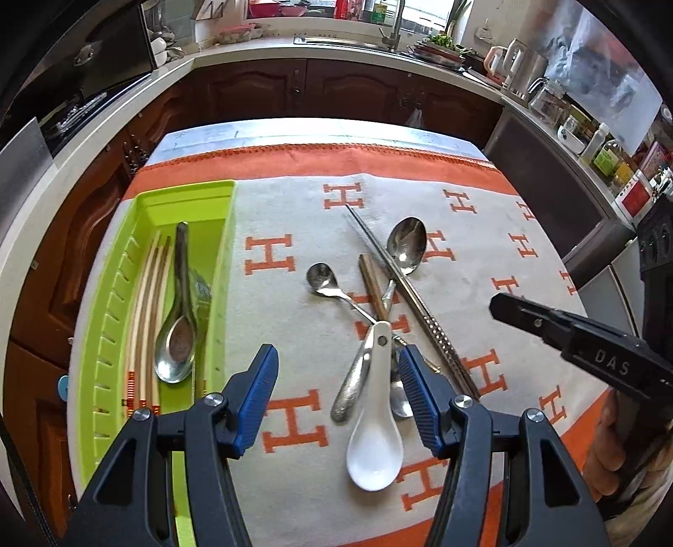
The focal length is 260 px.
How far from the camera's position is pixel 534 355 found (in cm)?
21.5

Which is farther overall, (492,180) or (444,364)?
(492,180)

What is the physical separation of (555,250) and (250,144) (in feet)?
1.74

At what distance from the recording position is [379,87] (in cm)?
64.9

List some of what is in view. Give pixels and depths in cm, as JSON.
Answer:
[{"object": "green tray", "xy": [218, 269], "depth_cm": 16.8}, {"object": "white spoon", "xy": [374, 442], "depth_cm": 16.0}]

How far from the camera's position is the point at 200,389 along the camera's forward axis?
163 mm

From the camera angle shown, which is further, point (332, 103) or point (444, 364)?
point (332, 103)

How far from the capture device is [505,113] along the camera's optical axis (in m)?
0.65

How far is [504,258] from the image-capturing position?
0.28 metres

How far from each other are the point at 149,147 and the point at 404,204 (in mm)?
545

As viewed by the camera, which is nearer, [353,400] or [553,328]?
[553,328]

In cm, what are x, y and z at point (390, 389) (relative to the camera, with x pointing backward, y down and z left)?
(-18.0, 7.8, -4.2)

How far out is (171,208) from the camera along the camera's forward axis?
0.732 ft

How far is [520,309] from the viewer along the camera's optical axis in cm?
12.8

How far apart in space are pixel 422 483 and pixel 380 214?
270 millimetres

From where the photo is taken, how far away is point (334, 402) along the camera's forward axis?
6.97 inches

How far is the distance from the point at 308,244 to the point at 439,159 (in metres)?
0.30

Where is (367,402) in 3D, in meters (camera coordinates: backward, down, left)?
(-0.168, 0.082, -0.023)
